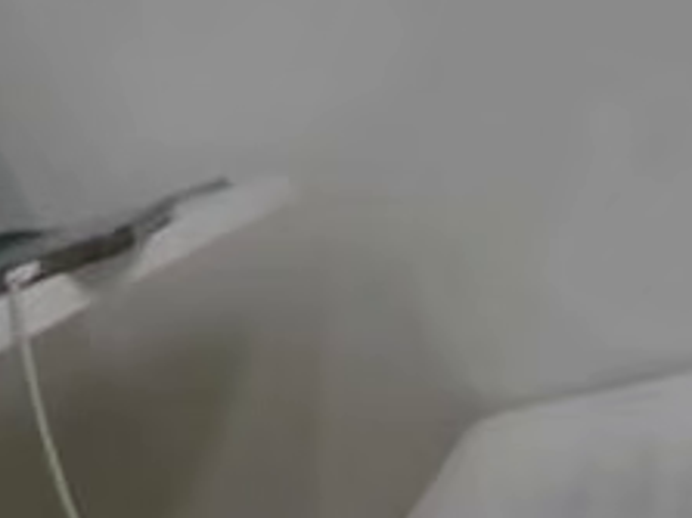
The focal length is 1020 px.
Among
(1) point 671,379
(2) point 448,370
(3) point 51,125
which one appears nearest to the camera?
(1) point 671,379

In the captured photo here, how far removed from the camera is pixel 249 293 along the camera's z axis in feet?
2.599

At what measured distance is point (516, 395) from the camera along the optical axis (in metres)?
0.732

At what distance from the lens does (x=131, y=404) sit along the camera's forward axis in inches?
33.78

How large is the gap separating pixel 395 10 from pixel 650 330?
0.901 ft

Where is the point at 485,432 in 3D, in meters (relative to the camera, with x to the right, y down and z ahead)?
(0.096, 0.119, 0.694)

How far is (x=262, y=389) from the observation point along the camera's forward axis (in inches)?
31.93

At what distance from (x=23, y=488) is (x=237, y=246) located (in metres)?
0.307

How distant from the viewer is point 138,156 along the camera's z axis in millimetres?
796

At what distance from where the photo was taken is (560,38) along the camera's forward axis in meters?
0.658

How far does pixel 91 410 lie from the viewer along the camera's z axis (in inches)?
34.40

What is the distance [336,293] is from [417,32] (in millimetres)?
197

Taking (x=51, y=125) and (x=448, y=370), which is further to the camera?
(x=51, y=125)

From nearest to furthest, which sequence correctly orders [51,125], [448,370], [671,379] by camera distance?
[671,379] < [448,370] < [51,125]

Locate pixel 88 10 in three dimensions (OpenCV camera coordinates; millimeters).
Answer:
(-171, -170, 779)

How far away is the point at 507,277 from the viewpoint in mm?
713

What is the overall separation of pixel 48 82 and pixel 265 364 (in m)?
0.252

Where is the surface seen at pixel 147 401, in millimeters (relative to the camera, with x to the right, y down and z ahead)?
(-149, 113, 852)

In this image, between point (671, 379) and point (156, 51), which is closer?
point (671, 379)

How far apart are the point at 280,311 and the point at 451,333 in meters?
0.130

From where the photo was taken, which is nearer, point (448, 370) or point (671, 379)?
point (671, 379)

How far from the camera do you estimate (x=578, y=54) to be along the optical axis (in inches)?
25.79

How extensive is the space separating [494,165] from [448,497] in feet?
0.752
